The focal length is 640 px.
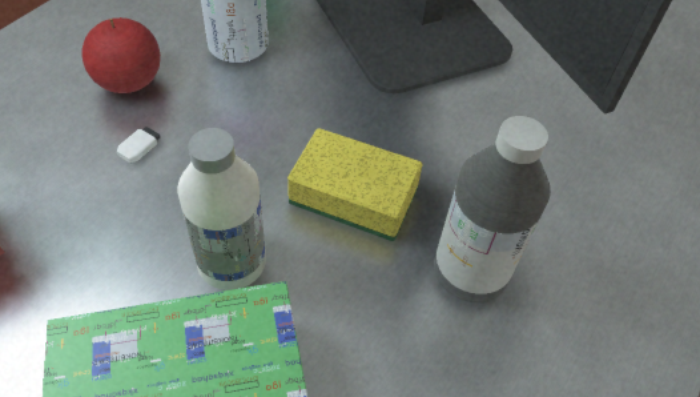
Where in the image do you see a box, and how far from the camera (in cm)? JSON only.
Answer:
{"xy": [171, 389], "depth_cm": 40.7}

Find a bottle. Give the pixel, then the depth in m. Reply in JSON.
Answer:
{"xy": [494, 212], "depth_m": 0.436}

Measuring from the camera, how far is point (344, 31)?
2.338 feet

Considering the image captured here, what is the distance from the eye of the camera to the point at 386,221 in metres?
0.541

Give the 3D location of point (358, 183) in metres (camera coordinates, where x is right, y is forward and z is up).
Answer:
(0.007, 0.549, 0.013)

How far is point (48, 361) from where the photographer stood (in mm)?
413

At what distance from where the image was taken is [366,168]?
0.560 m

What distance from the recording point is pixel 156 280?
525 millimetres

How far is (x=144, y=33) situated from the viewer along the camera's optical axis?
2.028 feet

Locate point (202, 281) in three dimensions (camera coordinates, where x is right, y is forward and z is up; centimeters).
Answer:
(-12.2, 52.7, -6.8)

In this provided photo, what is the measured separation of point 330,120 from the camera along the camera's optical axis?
644mm

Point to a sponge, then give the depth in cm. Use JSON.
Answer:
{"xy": [354, 183], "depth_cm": 54.9}

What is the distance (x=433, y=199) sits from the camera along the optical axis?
591 millimetres
